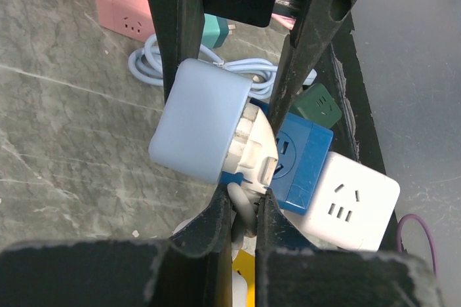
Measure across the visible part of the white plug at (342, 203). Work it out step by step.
Real span: about 5.5 cm
Opposite edges: (326, 240), (360, 164)
Apparent span = sqrt((360 - 326)^2 + (240 - 164)^2) = 83 px
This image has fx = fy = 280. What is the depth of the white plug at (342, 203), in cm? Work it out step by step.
Depth = focal length * real span / apparent span = 280 * 5.5 / 83 = 18.6 cm
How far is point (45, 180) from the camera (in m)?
0.273
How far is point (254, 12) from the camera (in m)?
0.157
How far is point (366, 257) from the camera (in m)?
0.033
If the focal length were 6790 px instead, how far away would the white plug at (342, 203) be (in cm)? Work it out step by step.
Depth = focal length * real span / apparent span = 6790 * 5.5 / 83 = 449.9 cm
